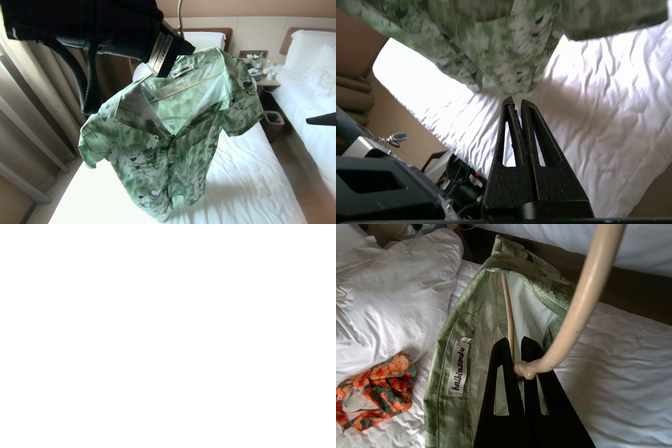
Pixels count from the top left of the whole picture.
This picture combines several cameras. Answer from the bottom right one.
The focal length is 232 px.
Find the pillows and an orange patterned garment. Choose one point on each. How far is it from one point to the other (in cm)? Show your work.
Pillows: pixel (356, 302), depth ≈ 90.6 cm
Orange patterned garment: pixel (370, 396), depth ≈ 91.9 cm
Gap in the image plane ≈ 37.5 cm
Depth gap = 91.9 − 90.6 = 1.3 cm
Straight-line distance = √(gap in the image plane² + depth gap²) = √(37.5² + 1.3²) = 37.5 cm
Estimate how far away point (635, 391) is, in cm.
71.6
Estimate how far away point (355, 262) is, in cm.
114.8
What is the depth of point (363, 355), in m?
0.96
